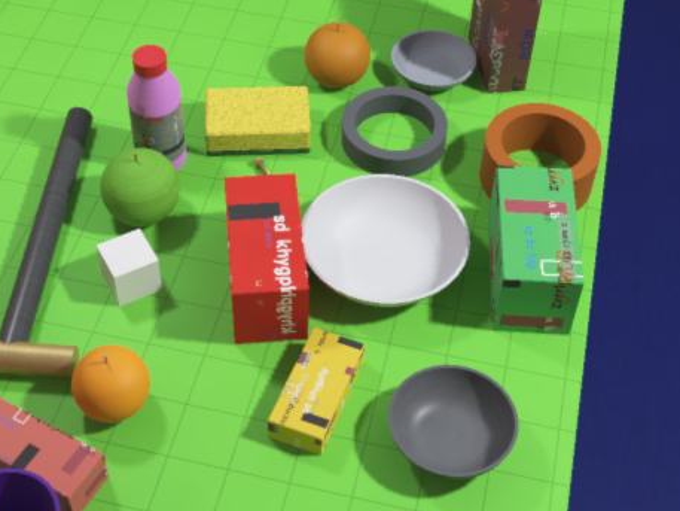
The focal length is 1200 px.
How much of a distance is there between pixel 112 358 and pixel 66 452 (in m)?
0.078

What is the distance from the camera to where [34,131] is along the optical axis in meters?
1.149

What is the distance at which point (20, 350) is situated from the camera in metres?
0.953

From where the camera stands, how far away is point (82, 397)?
91.0 cm

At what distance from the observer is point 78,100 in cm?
117.9

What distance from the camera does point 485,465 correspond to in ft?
2.998

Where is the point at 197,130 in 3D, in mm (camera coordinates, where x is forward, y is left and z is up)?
(1156, 138, 121)

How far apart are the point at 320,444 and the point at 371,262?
0.641ft

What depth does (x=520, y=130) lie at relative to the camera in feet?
3.698

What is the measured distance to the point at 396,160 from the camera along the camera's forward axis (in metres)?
1.105

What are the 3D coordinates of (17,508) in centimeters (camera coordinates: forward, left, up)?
(84.5, 22.8, -17.8)

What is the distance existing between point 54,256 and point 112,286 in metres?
0.074

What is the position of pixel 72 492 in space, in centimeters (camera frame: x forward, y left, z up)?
(86.5, 19.3, -17.1)

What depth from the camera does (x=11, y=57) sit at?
1.217 metres

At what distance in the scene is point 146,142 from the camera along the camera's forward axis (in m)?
1.085

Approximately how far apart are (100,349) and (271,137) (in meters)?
0.293
